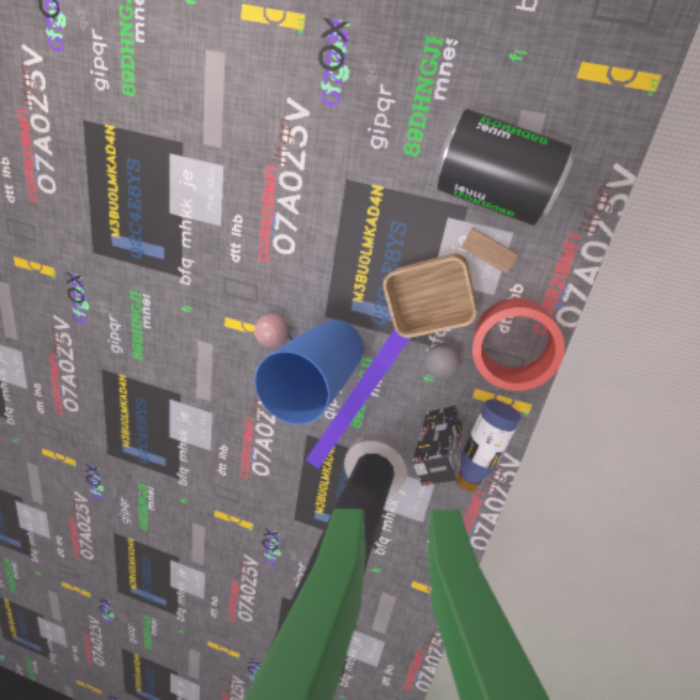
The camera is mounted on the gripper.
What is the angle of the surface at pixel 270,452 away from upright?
about 90 deg
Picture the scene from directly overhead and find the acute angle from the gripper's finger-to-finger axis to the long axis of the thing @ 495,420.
about 72 deg
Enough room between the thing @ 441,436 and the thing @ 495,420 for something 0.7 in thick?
no
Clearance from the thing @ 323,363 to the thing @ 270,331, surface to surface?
about 1.0 in
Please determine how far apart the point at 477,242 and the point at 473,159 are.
about 3.9 in
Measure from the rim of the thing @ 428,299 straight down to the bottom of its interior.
about 1.5 in
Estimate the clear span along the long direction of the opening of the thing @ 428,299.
about 3.4 in
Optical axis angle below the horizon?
about 63 deg
